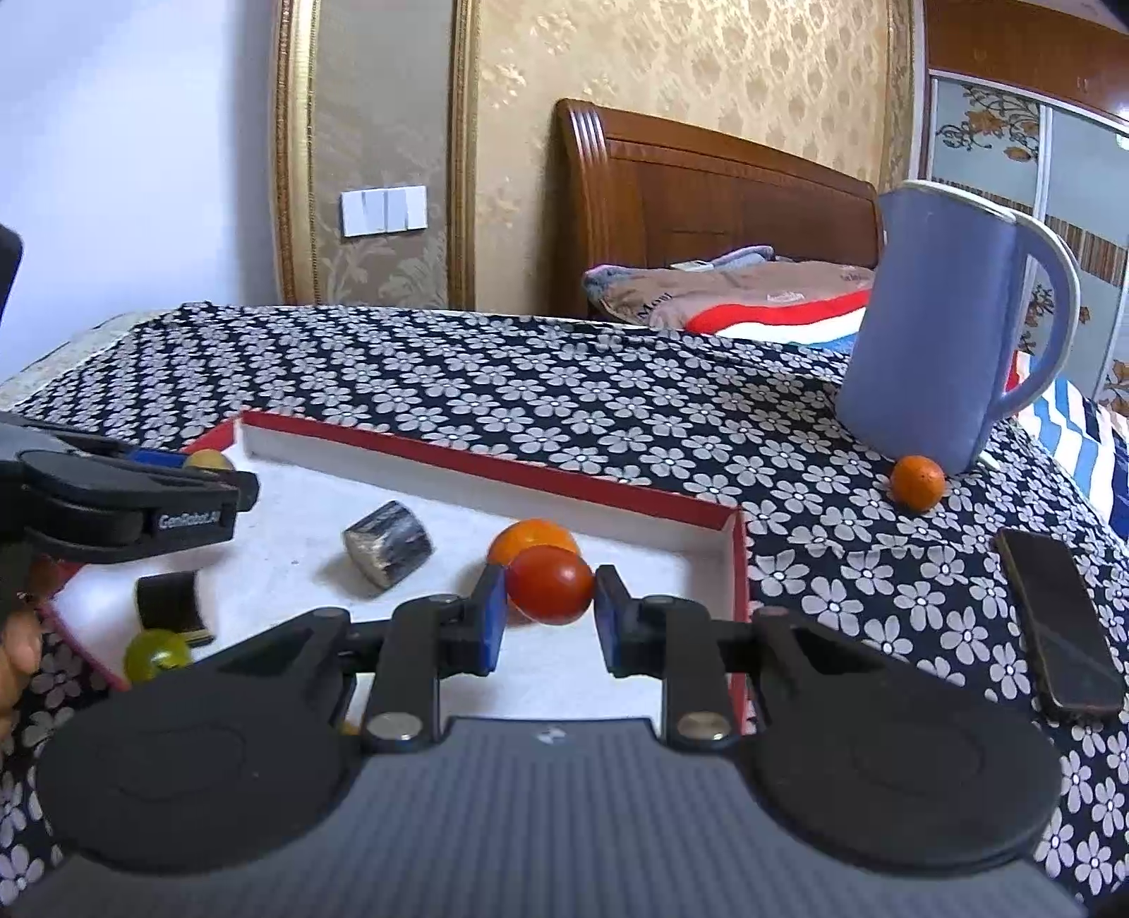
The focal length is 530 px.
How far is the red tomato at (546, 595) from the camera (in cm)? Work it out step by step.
True span: about 2.1 cm
Edge pixels: (542, 622), (555, 546)
Span in pixels = sqrt((555 - 542)^2 + (622 - 546)^2) = 77 px
Depth = focal length * true span / span in pixels = 530 * 2.1 / 77 = 14.5 cm
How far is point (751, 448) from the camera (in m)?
0.377
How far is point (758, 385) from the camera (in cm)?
47.7
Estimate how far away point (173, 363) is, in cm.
48.4
